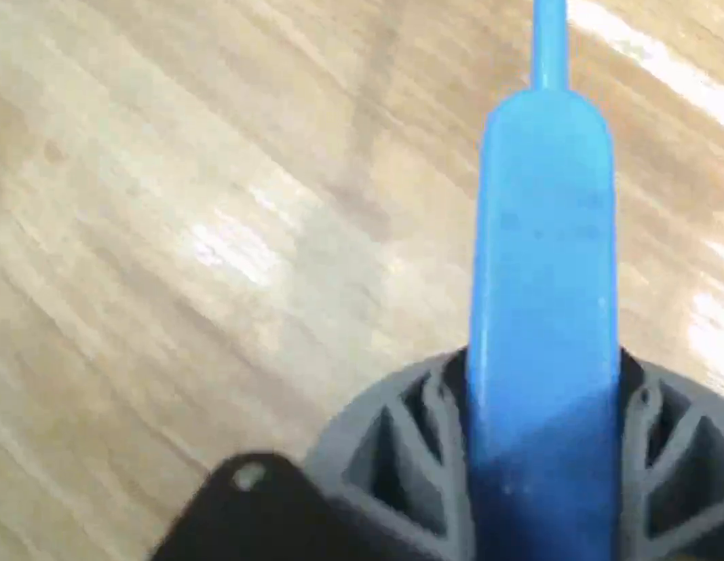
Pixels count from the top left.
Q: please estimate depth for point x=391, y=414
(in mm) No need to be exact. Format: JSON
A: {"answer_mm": 103}
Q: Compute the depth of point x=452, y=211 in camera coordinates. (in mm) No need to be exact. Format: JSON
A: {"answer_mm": 181}
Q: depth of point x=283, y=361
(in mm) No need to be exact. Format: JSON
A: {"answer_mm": 182}
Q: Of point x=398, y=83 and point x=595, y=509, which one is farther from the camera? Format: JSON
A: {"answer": "point x=398, y=83"}
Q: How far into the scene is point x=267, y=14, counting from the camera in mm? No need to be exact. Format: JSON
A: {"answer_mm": 201}
